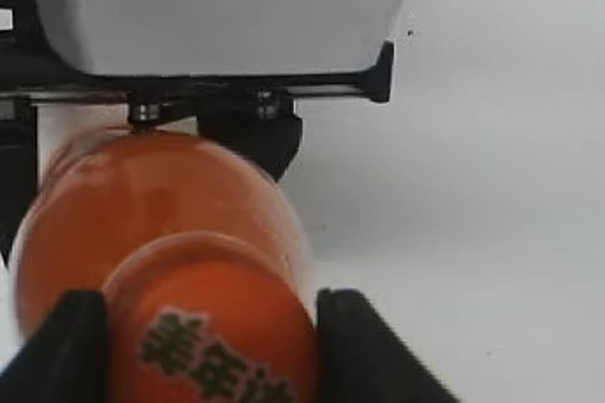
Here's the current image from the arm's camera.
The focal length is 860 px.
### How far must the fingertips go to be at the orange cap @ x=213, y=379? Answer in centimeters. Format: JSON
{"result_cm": 1.4}

